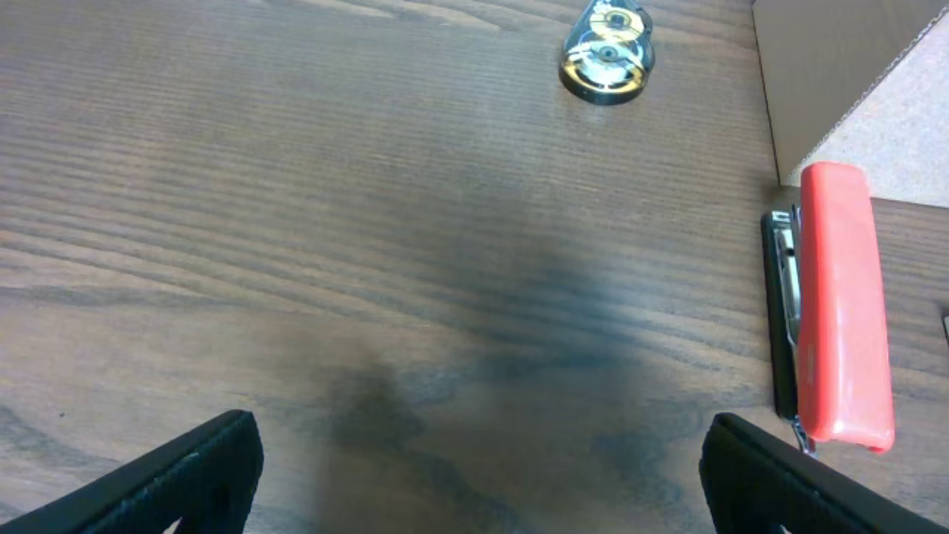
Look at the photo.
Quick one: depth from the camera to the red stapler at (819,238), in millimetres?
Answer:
166
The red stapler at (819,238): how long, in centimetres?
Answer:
9.8
